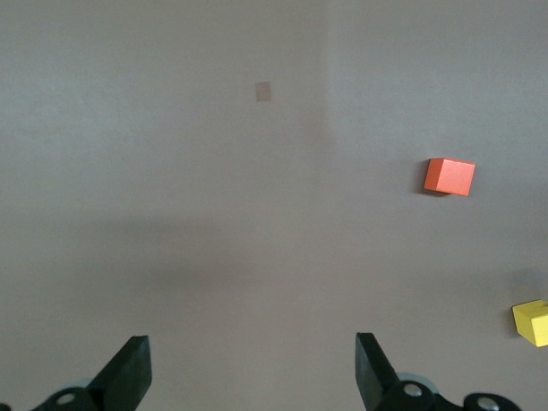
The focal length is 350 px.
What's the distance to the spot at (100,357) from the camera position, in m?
0.607
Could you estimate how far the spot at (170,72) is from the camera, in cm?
54.3
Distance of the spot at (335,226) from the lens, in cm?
56.5
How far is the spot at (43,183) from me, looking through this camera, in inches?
22.5
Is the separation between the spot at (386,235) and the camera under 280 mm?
Nope
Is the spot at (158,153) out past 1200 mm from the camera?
Nope
